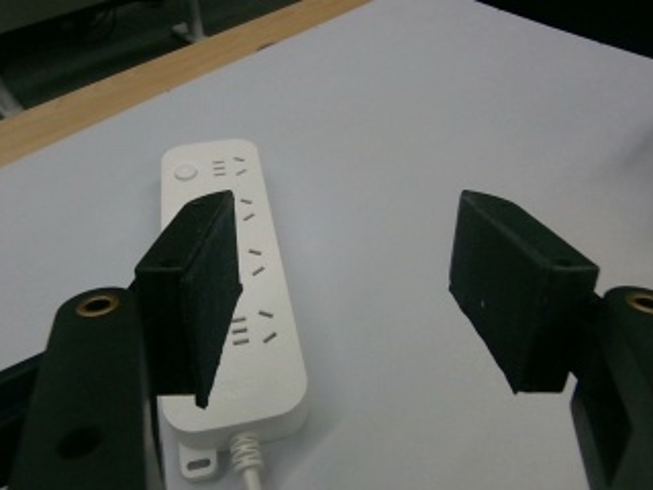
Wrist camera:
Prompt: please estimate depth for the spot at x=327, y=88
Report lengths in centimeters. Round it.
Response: Estimated at 44 cm.

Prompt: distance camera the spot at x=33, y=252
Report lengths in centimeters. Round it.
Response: Close to 29 cm.

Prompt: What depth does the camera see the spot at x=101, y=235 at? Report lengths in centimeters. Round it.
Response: The camera is 30 cm from the spot at x=101, y=235.

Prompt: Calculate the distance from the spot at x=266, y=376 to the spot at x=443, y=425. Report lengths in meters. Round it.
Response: Estimated: 0.09 m.

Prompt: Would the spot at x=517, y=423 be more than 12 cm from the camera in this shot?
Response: yes

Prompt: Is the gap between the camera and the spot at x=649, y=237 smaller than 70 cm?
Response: yes

